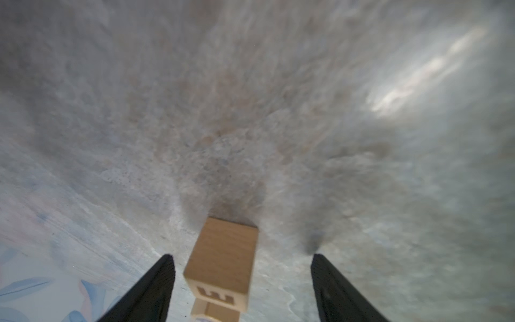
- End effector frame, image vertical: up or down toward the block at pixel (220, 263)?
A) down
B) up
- B) up
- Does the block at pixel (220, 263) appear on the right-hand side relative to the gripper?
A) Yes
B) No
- B) No
